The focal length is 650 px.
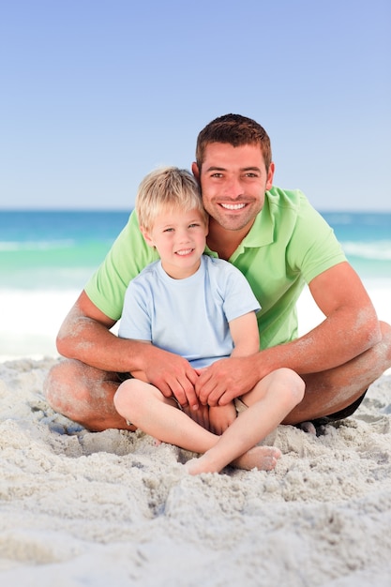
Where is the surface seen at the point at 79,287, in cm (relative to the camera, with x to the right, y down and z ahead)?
(-212, -11, 1192)

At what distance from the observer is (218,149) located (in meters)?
2.85

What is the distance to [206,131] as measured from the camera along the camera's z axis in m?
2.93

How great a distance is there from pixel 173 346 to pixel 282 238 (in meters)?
0.68

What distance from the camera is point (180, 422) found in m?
2.50

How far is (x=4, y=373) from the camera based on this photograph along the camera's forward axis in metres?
4.37

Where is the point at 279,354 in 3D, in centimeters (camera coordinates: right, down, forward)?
(34, 25, 264)

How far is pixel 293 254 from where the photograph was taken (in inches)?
114

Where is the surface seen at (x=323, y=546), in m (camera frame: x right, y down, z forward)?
(0.33, 0.66, 1.69)

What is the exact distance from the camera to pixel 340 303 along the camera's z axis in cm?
276

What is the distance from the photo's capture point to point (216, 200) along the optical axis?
279 centimetres

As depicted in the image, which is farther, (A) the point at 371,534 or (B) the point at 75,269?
(B) the point at 75,269

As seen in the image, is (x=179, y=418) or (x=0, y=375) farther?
(x=0, y=375)

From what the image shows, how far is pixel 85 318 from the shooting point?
3.05 meters

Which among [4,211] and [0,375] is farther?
[4,211]

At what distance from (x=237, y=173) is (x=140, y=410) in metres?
1.09

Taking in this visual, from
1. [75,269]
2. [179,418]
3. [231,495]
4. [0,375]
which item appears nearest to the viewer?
[231,495]

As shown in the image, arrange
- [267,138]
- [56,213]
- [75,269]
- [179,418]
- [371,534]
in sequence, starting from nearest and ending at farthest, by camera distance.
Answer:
[371,534], [179,418], [267,138], [75,269], [56,213]

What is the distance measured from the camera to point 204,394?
2.58m

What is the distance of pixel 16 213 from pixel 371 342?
91.8ft

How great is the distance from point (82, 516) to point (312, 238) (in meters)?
1.54

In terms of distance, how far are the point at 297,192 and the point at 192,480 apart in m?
1.54

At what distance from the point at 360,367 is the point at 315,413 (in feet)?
0.98
